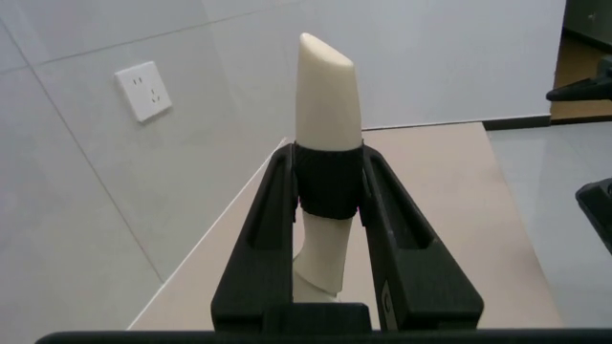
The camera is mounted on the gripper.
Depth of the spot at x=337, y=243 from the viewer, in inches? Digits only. 4.8
